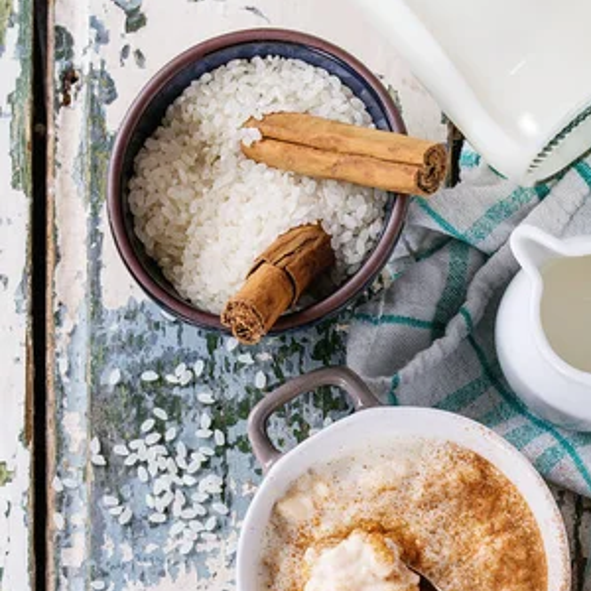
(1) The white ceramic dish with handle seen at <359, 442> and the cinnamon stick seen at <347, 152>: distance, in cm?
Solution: 11.1 cm.
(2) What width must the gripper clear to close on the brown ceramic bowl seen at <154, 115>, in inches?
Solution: 4.6 in.
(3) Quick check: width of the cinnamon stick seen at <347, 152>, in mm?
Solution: 20 mm.
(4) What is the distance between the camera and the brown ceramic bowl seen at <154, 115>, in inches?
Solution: 35.0 in.
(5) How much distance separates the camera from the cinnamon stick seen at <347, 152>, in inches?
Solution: 34.0 in.
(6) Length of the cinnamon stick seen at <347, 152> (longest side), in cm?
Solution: 7.7 cm.
